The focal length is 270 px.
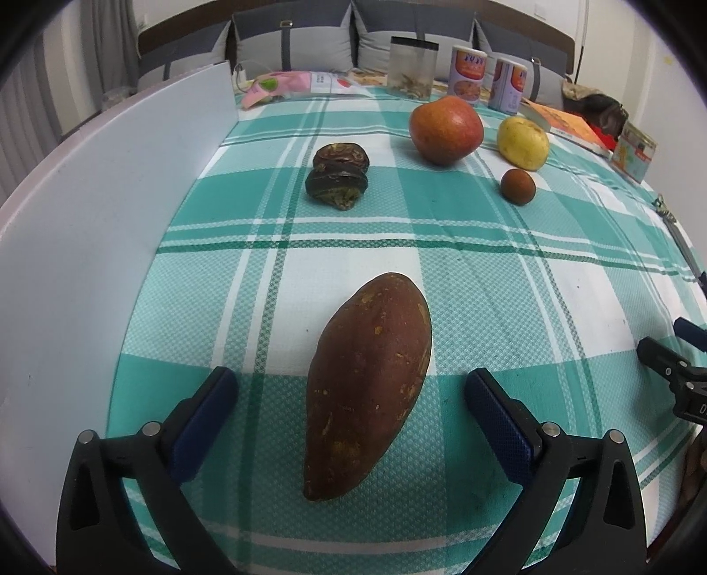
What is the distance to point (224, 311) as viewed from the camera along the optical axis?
131mm

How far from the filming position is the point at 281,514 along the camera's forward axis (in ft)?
0.250

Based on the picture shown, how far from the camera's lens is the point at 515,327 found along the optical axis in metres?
0.123

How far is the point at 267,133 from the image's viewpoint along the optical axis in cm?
27.2

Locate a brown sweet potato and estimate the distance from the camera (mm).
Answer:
(369, 383), 75 mm

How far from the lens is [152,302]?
0.439ft

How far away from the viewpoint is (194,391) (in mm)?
105

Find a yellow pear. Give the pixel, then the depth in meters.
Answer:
(522, 143), 0.209 meters

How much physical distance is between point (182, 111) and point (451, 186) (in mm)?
243

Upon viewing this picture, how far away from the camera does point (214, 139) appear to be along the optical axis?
24.6 centimetres

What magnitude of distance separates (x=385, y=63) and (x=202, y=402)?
51.00 inches

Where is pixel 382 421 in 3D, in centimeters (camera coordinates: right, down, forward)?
(0.9, 3.8, 7.3)

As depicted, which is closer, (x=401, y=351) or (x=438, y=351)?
(x=401, y=351)

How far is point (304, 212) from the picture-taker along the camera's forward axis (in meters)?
0.176

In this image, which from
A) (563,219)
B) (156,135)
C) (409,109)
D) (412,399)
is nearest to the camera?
(412,399)

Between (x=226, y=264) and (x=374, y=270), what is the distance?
0.086m

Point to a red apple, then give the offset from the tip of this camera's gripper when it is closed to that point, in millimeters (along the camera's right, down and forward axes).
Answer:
(445,131), offset (76, -162, 48)

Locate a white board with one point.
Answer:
(89, 248)

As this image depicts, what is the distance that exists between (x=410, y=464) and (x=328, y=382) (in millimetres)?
50

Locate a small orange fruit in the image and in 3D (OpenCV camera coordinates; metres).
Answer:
(518,187), at (0.135, -0.084, 0.177)

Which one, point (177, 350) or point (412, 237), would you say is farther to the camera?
point (412, 237)

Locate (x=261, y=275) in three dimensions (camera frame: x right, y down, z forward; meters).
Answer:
(-0.048, -0.010, 0.145)
